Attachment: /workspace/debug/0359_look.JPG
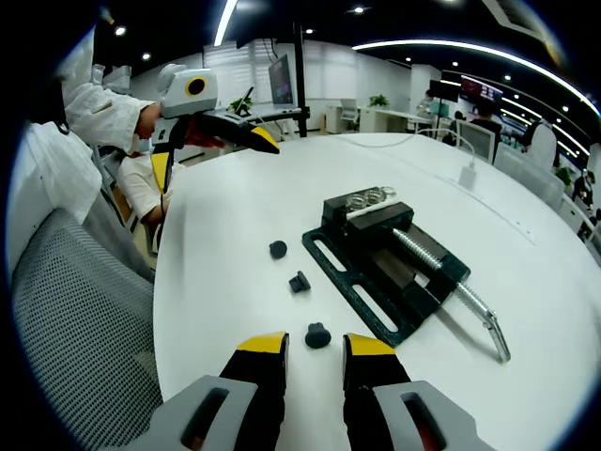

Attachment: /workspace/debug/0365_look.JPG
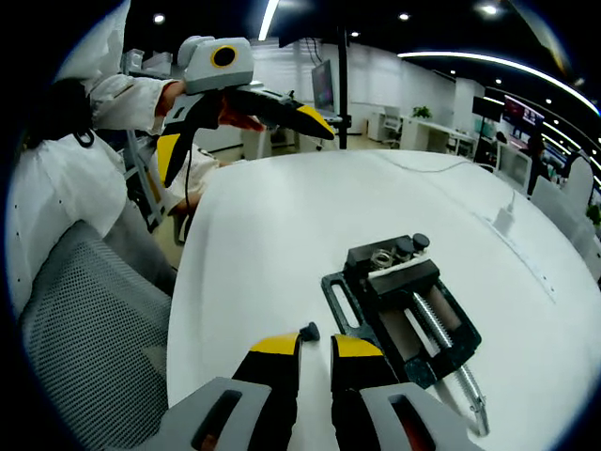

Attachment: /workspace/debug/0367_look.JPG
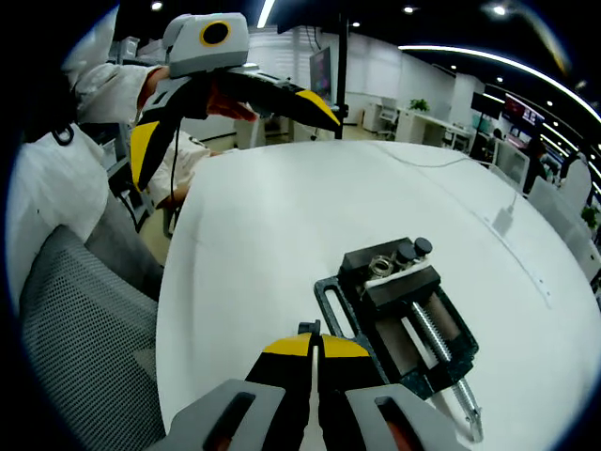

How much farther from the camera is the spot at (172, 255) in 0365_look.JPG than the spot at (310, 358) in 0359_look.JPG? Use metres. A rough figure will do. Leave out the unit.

1.10

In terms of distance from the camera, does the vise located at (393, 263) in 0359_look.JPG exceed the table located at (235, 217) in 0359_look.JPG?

no

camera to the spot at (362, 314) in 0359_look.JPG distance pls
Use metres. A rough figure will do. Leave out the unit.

0.15

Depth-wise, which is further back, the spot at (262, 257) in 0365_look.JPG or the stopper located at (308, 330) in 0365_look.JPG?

spot at (262, 257) in 0365_look.JPG

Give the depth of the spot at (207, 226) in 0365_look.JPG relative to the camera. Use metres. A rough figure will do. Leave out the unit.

0.31

